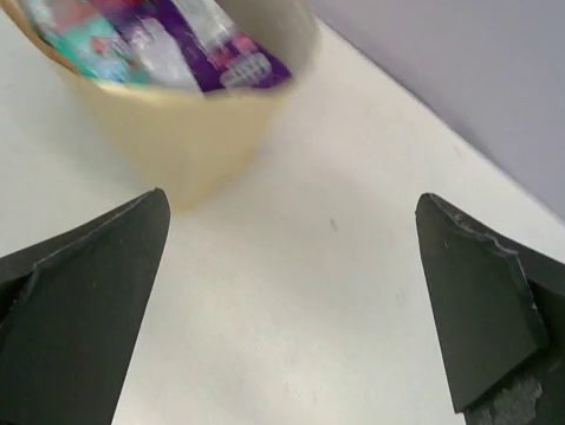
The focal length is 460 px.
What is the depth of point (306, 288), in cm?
50.8
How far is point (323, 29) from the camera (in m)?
0.661
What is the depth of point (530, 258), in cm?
9.4
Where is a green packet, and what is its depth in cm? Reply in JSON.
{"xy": [67, 20], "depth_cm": 32.3}
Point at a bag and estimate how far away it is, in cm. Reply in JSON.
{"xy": [188, 141], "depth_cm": 36.9}
